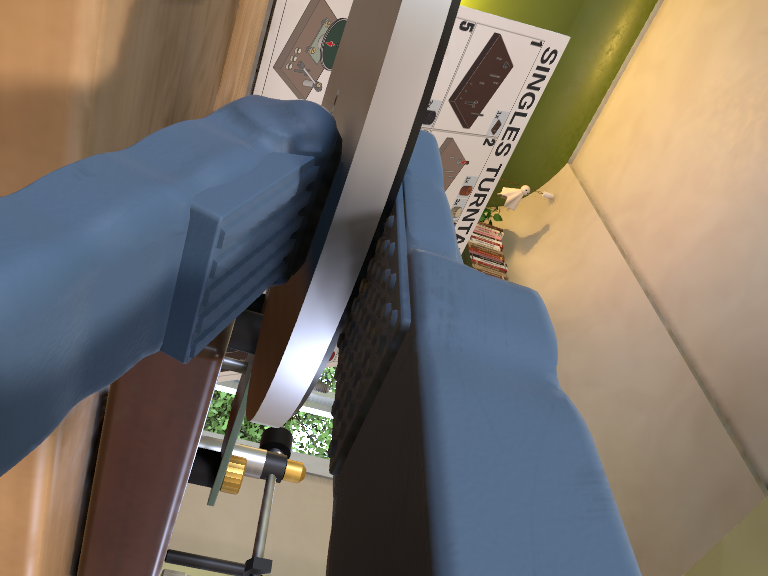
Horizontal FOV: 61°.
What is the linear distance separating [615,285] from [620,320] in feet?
0.811

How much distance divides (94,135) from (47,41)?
22mm

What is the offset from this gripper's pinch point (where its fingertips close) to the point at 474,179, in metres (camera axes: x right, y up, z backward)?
(0.099, 0.091, -0.541)

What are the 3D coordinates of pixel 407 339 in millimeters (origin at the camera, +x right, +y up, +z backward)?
(3, -6, -79)

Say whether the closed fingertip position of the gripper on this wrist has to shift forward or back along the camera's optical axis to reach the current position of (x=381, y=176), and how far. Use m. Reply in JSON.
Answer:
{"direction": "back", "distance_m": 0.041}

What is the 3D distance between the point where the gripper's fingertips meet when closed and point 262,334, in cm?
8.6

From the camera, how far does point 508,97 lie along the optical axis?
0.631m

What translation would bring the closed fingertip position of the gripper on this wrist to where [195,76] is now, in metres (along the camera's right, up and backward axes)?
(-0.068, 0.058, -0.106)

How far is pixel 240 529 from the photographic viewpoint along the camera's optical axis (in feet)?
7.368

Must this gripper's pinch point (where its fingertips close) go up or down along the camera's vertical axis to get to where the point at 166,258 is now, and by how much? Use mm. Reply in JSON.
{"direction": "down", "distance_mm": 18}

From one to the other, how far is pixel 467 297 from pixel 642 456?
123.99 inches

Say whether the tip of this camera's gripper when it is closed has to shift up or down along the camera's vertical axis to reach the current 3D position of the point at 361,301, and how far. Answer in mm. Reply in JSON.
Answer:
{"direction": "down", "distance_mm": 25}

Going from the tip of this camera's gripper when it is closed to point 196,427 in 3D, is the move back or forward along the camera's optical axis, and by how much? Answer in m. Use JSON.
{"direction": "forward", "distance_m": 0.100}

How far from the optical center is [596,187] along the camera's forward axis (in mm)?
4266

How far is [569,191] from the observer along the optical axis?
4546mm

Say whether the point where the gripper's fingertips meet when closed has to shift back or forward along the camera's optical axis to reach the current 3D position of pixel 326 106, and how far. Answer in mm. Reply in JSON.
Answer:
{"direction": "forward", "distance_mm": 80}

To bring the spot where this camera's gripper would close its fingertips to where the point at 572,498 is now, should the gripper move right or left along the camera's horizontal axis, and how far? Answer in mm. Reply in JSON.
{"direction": "right", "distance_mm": 22}

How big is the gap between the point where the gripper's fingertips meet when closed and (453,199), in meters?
0.555

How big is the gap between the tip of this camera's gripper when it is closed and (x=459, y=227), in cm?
58.8

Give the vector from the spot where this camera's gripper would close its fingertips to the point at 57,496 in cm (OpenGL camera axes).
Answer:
(-10.6, -9.3, -7.8)
